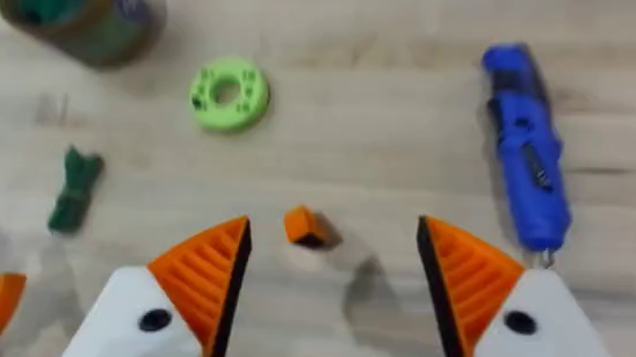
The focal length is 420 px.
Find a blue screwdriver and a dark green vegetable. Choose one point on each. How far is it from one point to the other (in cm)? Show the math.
Blue screwdriver: at (526, 162), depth: about 37.3 cm
Dark green vegetable: at (73, 188), depth: about 48.1 cm
Difference in the image plane: about 46.3 cm
Depth difference = 48.1 - 37.3 = 10.8 cm
Total distance = sqrt(difference in the image plane^2 + depth difference^2) = sqrt(46.3^2 + 10.8^2) = 47.5 cm
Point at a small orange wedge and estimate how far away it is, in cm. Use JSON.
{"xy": [306, 225], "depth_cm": 35.9}
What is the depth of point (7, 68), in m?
0.566
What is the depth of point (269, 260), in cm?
44.0
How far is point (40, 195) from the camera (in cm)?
51.2
